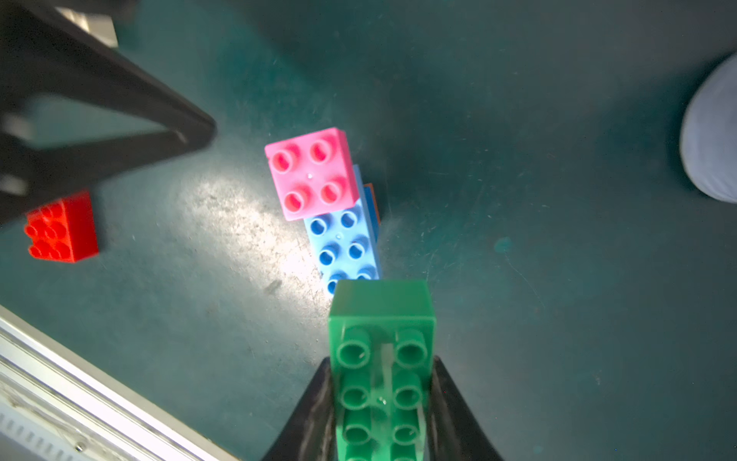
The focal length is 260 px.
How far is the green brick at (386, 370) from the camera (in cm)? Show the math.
True size ≈ 3.0 cm
Edge pixels: (331, 370), (431, 370)
Size in pixels = 431 − 331 = 100 px
Distance = focal length × true size ÷ size in pixels = 260 × 3.0 ÷ 100 = 7.8 cm
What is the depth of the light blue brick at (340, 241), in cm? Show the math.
True size ≈ 3.4 cm
Edge pixels: (313, 251), (373, 231)
Size in pixels = √((373 − 313)² + (251 − 231)²) = 63 px
Distance = focal length × true size ÷ size in pixels = 260 × 3.4 ÷ 63 = 14.0 cm
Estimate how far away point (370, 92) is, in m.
0.197
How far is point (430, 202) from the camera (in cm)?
21.2
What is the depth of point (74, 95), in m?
0.074
